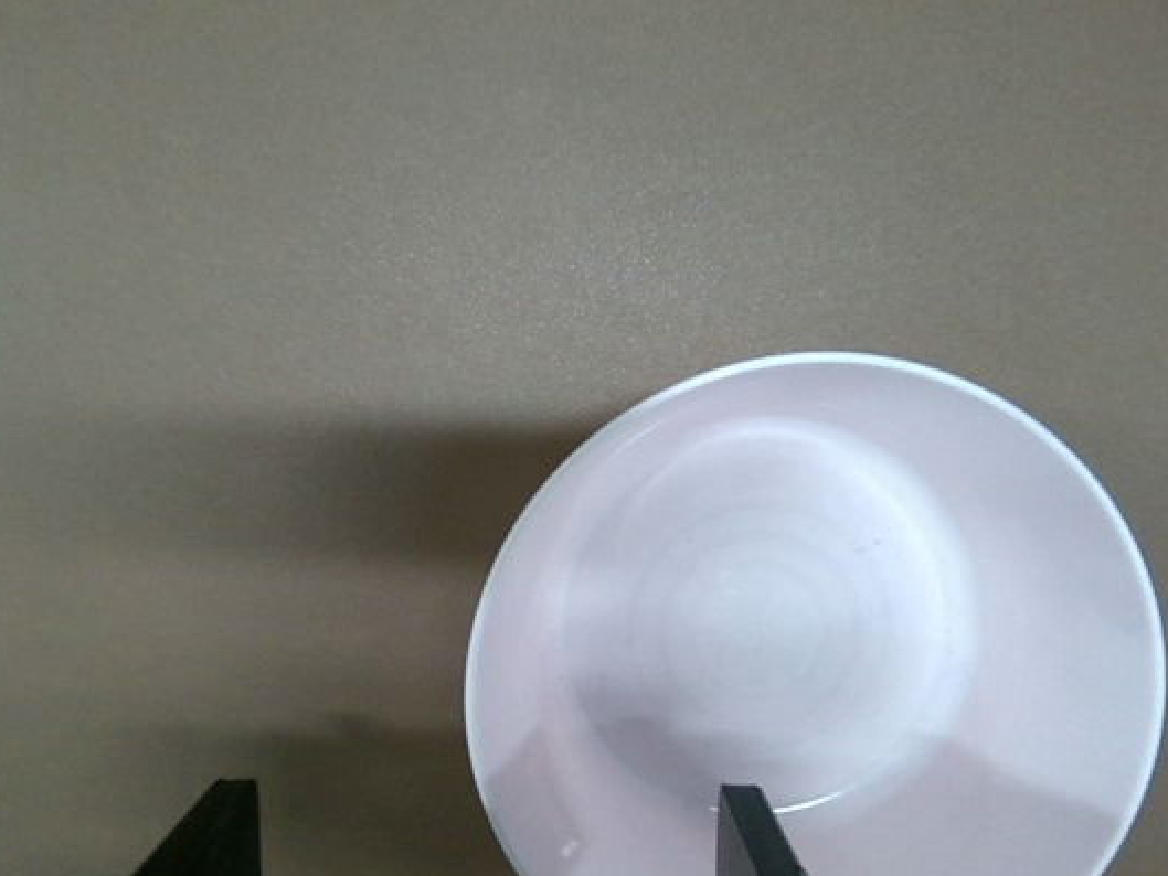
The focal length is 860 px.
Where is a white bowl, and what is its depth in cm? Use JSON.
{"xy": [824, 579], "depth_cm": 18.5}
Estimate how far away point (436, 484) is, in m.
0.18
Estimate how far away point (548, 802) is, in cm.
17.3
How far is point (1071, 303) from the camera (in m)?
0.17
